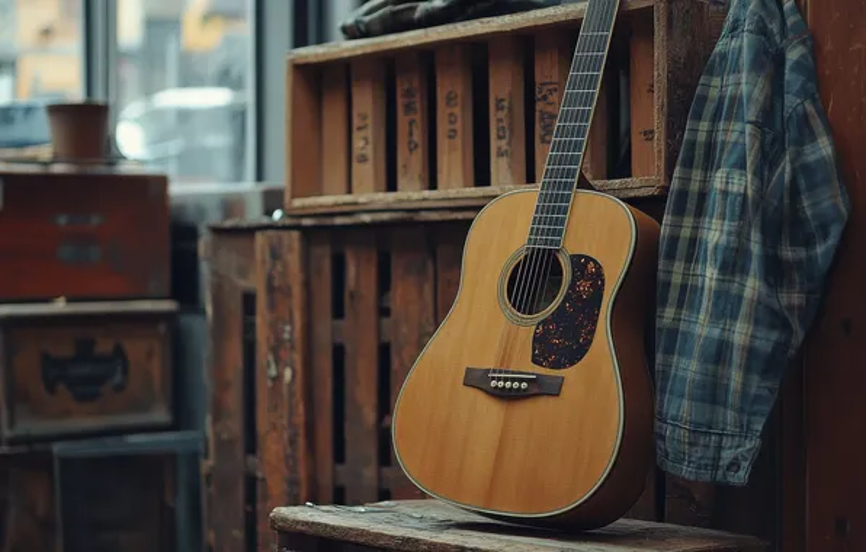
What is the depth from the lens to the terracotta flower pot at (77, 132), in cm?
429.7
